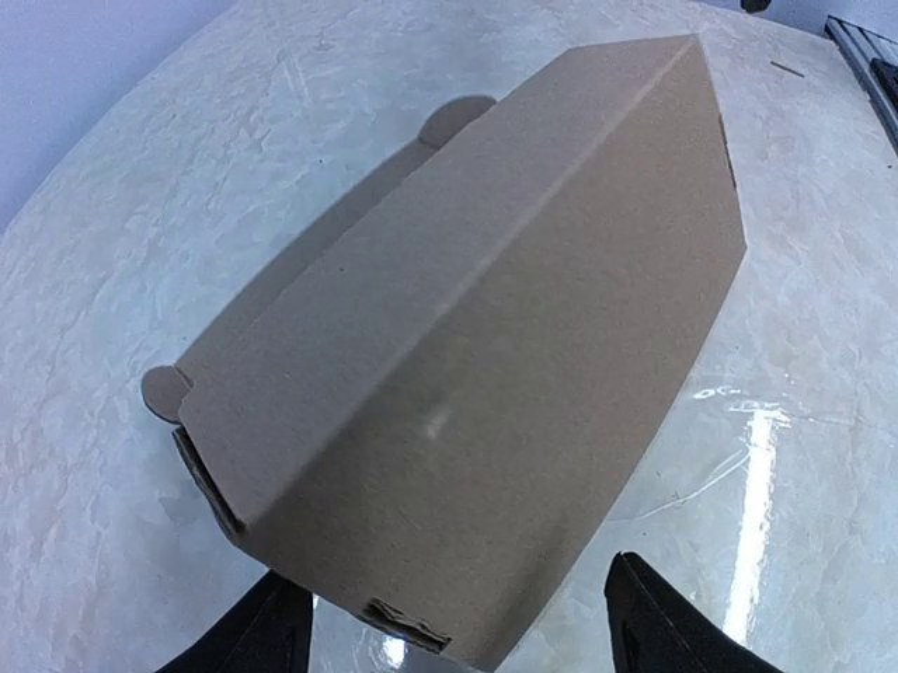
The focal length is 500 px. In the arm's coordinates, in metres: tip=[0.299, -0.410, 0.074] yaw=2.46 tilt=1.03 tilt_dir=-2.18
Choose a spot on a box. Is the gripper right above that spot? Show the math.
Box: pixel (423, 407)
Going straight down, the gripper lands at: (481, 596)
Gap right in the image ≈ -0.001 m
Gap up in the image ≈ 0.027 m
Image right, in the arm's axes = (cos(yaw), sin(yaw)) = (cos(2.46), sin(2.46)) = (-0.777, 0.630)
Image up, in the arm's axes = (-sin(yaw), cos(yaw)) = (-0.630, -0.777)
Move = gap right · image right + gap up · image up = -0.001 · (-0.777, 0.630) + 0.027 · (-0.630, -0.777) = (-0.016, -0.022) m
Target = tip + move = (0.299, -0.410) + (-0.016, -0.022) = (0.283, -0.432) m
Length of the move = √((-0.016)² + (-0.022)²) = 0.027 m
Lined up (within 0.02 m)? 0.027 ≥ 0.02, so no
